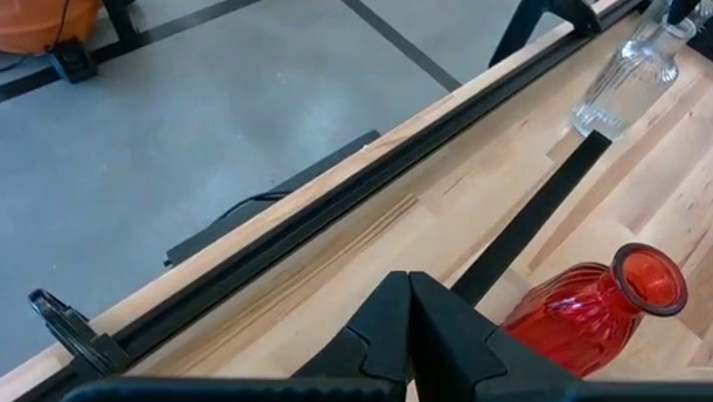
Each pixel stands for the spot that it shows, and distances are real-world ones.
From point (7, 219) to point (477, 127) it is 135.1 cm.
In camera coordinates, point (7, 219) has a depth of 124.2 cm.
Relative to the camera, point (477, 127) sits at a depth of 44.9 cm.
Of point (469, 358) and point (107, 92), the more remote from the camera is point (107, 92).
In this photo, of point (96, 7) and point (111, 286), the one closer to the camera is point (111, 286).
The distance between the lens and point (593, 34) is 53.4 cm.
